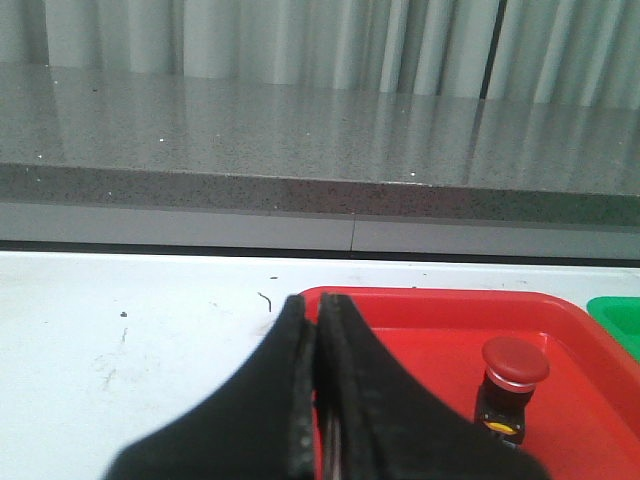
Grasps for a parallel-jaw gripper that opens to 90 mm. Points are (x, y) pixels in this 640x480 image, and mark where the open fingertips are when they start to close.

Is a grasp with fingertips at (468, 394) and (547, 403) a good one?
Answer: Yes

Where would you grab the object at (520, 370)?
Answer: [[457, 375], [556, 414]]

